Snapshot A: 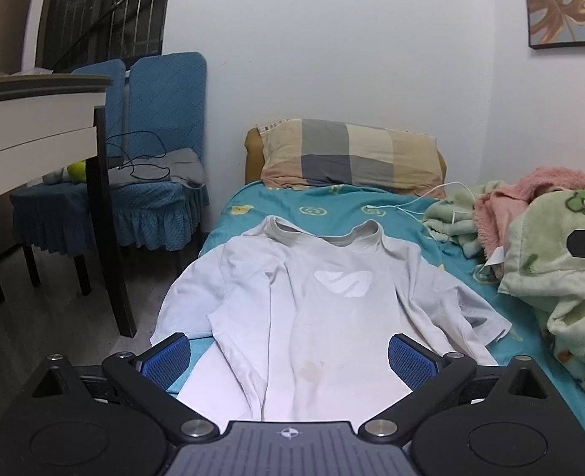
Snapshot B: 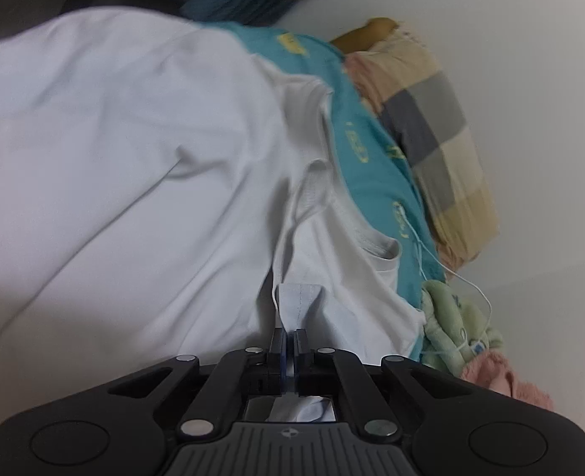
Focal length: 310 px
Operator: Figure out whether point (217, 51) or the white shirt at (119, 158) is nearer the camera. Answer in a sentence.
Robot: The white shirt at (119, 158) is closest.
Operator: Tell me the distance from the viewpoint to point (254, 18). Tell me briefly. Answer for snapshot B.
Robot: Roughly 752 mm.
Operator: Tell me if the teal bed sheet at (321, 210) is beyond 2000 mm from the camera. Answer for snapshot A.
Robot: no
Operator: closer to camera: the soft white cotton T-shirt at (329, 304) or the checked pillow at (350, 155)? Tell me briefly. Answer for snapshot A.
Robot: Closer: the soft white cotton T-shirt
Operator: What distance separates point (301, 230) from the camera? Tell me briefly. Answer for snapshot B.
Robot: Roughly 215 mm from the viewpoint.
